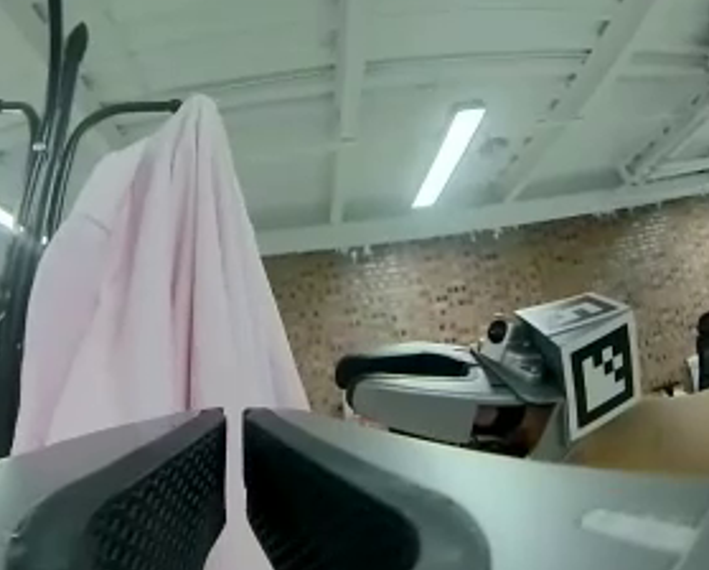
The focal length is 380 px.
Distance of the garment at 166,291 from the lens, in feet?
0.6 ft.
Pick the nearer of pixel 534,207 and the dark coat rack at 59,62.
The dark coat rack at 59,62.
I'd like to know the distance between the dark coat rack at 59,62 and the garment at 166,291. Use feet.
1.0 ft.
